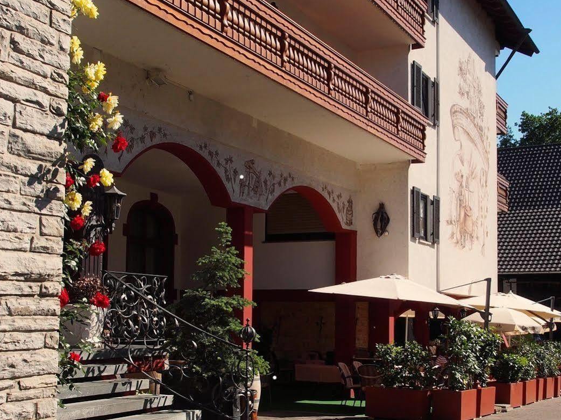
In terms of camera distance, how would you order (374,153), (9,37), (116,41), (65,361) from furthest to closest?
(374,153)
(116,41)
(65,361)
(9,37)

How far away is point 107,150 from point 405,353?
609 cm

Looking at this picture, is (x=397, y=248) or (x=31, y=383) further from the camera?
(x=397, y=248)

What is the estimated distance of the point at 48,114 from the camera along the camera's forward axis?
21.2ft

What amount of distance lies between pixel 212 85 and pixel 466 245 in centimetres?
1243

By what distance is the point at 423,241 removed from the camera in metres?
19.8

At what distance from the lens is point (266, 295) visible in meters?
19.2

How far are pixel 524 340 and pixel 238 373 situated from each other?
11.6 metres

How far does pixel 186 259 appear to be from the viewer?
19224 millimetres

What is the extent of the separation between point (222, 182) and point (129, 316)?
3680 millimetres

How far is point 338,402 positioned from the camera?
17564 millimetres

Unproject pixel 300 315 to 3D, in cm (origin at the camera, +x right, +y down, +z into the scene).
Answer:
(49, 255, 2144)

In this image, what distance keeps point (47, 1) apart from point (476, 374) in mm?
10526

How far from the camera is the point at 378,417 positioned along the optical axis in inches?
564

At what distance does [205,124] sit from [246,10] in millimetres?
2169

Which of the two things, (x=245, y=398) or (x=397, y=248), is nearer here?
(x=245, y=398)

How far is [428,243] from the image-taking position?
20235 mm

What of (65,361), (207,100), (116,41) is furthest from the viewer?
(207,100)

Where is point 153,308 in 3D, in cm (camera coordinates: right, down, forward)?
(-160, 124, 1127)

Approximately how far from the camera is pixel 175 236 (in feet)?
62.5

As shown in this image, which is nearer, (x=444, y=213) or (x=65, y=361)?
(x=65, y=361)

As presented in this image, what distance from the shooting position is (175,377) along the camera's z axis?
1099 cm

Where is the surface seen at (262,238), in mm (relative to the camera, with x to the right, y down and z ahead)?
(-395, 629, 19375)
